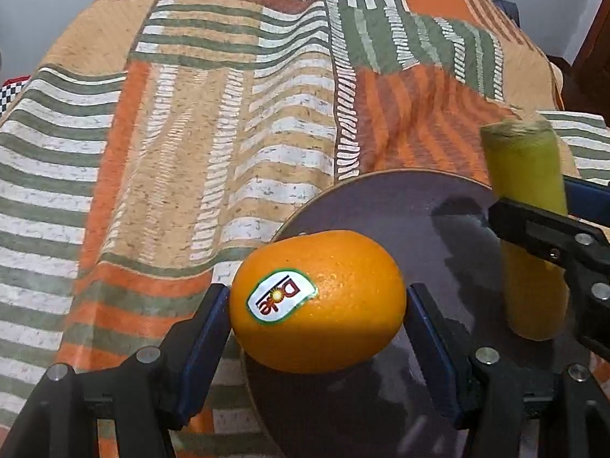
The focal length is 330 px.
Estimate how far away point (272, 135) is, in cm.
20.9
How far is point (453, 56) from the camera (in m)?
0.30
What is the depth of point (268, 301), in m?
0.09
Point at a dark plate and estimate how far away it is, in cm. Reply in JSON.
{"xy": [373, 418], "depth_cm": 12.9}
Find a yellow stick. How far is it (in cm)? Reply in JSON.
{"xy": [527, 168], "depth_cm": 11.6}
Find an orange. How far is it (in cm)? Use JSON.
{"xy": [319, 302], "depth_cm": 8.9}
